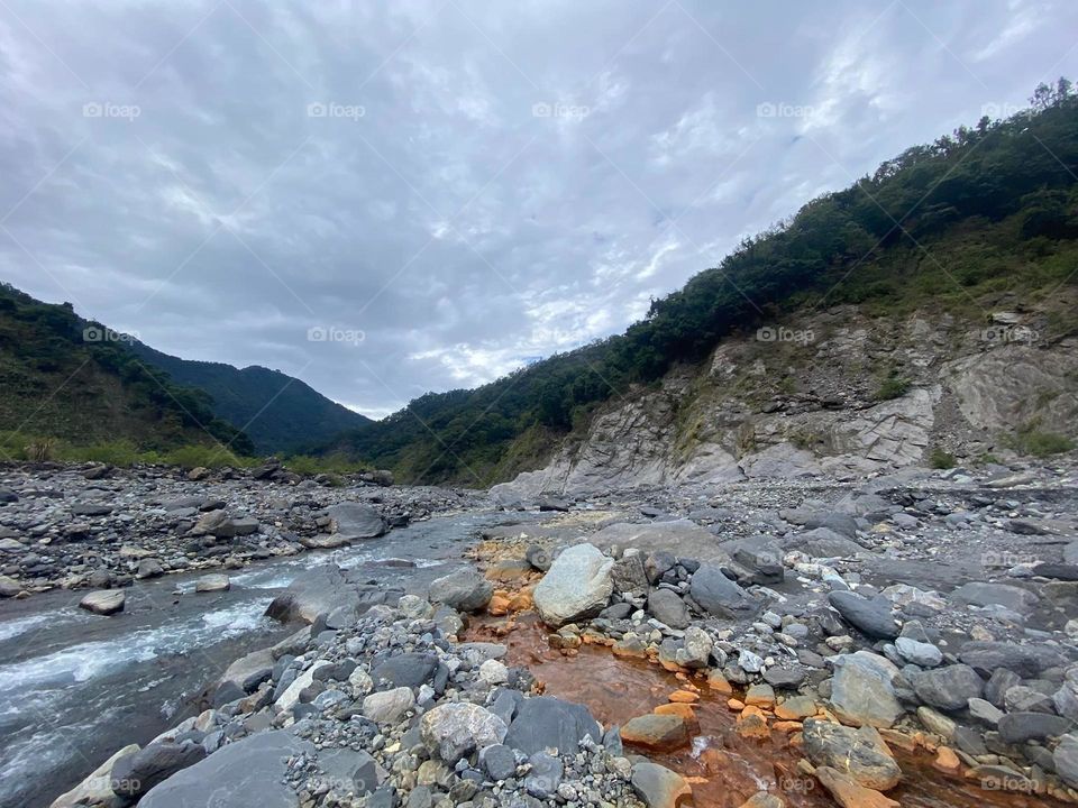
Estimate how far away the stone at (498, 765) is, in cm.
300.2
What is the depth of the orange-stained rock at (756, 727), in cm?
379.3
